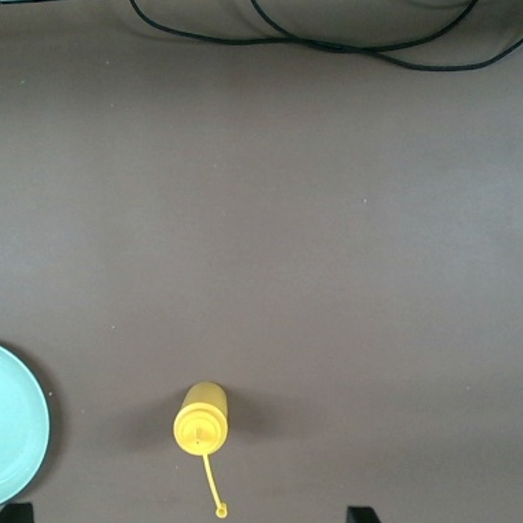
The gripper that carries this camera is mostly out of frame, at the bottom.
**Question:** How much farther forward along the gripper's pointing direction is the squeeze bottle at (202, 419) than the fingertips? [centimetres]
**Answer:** 29.1 centimetres

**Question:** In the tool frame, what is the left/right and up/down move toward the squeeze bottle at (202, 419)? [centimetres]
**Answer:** left: 1.0 centimetres / down: 5.6 centimetres

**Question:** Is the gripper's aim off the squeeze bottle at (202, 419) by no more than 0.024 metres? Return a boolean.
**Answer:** false

